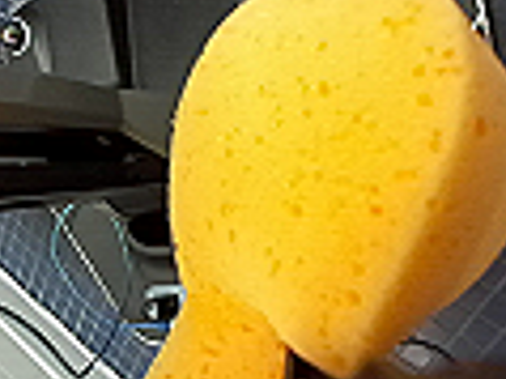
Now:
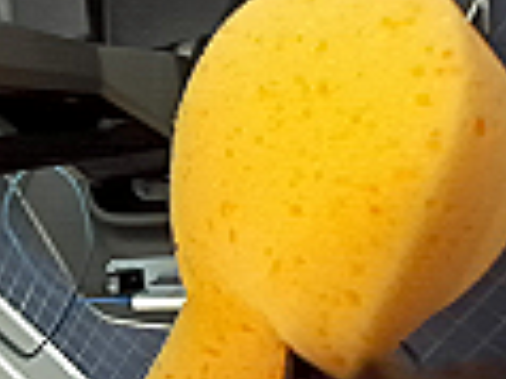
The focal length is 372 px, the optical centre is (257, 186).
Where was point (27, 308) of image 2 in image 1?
[80, 331]
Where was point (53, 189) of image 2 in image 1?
[94, 225]
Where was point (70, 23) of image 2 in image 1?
[101, 73]
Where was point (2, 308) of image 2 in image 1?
[58, 330]
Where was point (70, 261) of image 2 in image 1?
[112, 288]
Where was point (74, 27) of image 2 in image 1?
[105, 77]
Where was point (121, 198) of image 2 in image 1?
[156, 233]
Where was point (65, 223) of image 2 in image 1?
[107, 255]
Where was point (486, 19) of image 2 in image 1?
[500, 22]
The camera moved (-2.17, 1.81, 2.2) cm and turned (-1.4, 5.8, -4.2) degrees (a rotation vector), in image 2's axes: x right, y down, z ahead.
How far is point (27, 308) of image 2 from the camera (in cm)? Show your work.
Same point in image 1: (80, 331)
Lens distortion: small
With the camera's turn undone = (80, 331) rotated by (1.4, -5.8, 4.2) degrees = (23, 313)
Disparity in y = 313 - 308 = 5 px, too small to triangulate
Depth by eye: about 99.9 cm
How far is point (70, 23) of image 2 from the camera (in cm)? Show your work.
Same point in image 1: (101, 73)
Lens distortion: small
With the camera's turn undone = (101, 73) rotated by (1.4, -5.8, 4.2) degrees = (63, 44)
Disparity in y = 44 - 23 = 21 px
Pixels from centre = 44 - 186 = -142 px
Depth = (focal length * move down - pixels from centre * move ahead) / disparity = (372 * 1.81 - (-142) * 2.2) / 21 = (673.32 - (-312.4)) / 21 = 985.72 / 21 = 46.9 cm
